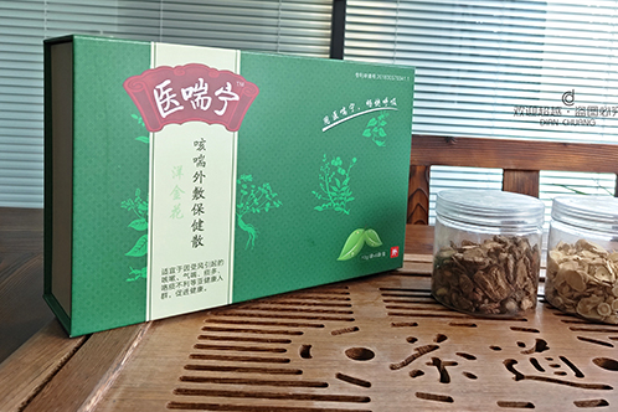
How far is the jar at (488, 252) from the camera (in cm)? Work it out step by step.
Endpoints: (487, 189), (487, 316)
True size ≈ 11.3 cm
Apparent size = 316 - 189 = 127 px
Focal length ≈ 490 px
Depth = focal length * true size / apparent size = 490 * 11.3 / 127 = 43.6 cm
